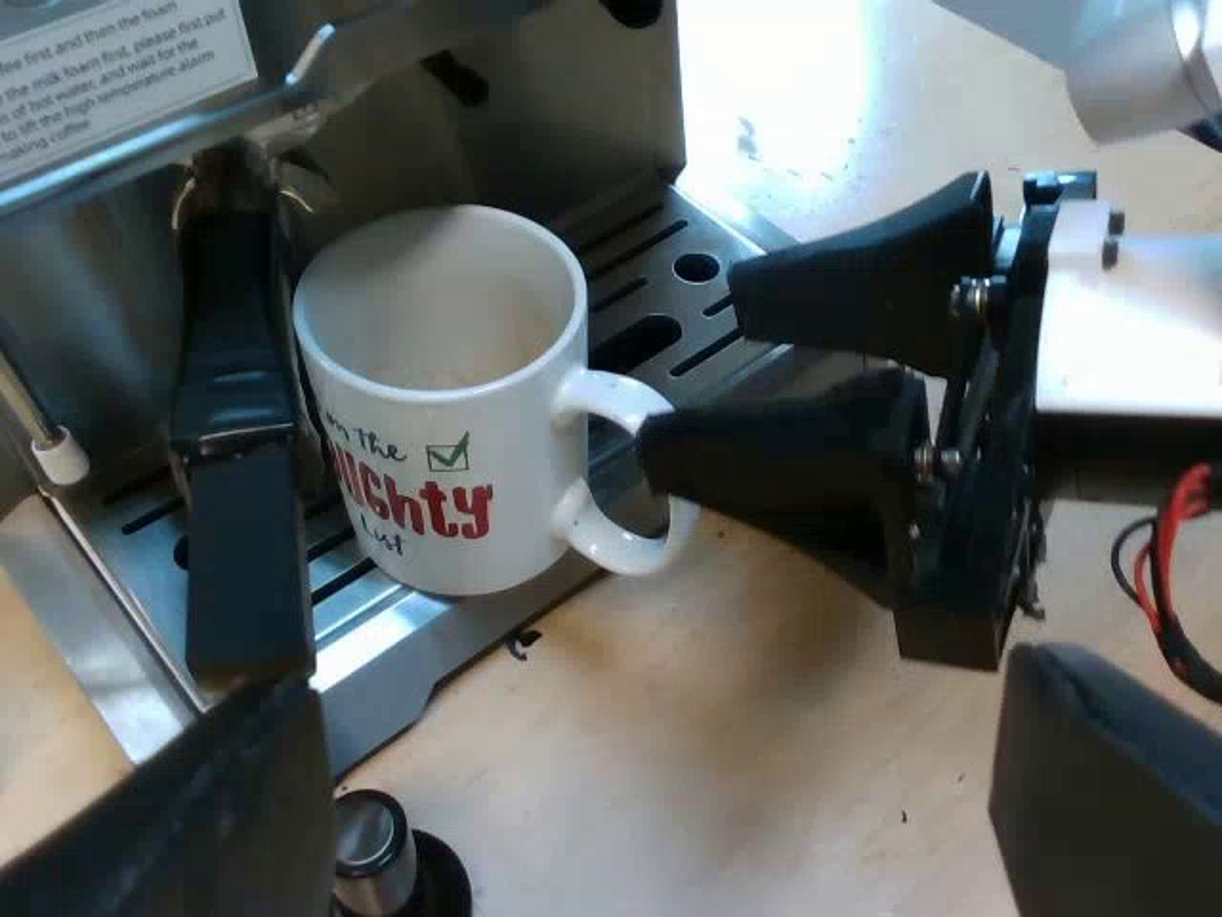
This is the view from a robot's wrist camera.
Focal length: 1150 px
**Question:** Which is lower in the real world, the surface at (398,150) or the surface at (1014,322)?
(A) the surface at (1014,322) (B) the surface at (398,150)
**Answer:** B

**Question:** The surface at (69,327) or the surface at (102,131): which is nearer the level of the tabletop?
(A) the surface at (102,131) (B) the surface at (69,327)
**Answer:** B

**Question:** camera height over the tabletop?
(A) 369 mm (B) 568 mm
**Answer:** A

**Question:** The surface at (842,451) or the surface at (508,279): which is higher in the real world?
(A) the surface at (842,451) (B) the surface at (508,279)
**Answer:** A

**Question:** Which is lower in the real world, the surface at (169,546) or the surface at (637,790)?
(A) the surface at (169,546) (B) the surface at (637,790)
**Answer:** B

